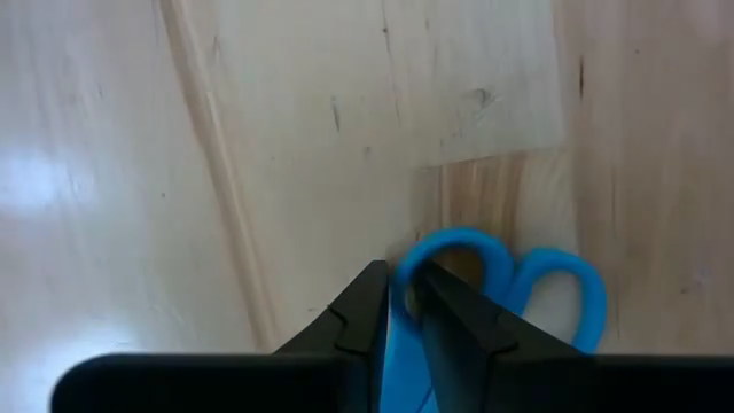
How close are the fingertips to the blue scissors, distance-wise? Report lengths in cm. Number only.

2.3

